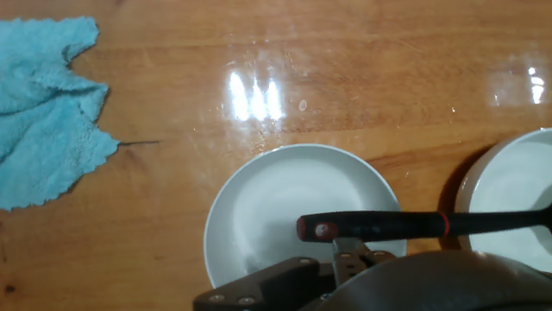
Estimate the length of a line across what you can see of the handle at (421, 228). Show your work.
Real size ≈ 2.1 cm
Opposite edges: (421, 212), (421, 237)
Size in pixels = 237 - 212 = 25 px
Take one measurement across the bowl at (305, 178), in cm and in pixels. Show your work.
Real size ≈ 17.1 cm
Opposite edges: (205, 228), (386, 182)
Size in pixels = √((386 - 205)² + (228 - 182)²) = 187 px
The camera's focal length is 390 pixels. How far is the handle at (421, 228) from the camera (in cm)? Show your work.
Depth = focal length · real size / size in pixels = 390 · 2.1 / 25 = 32.8 cm
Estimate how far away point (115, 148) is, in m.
0.427
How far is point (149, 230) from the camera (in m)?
0.430
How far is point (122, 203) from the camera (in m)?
0.428
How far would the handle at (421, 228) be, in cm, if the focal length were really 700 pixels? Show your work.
Depth = focal length · real size / size in pixels = 700 · 2.1 / 25 = 58.8 cm
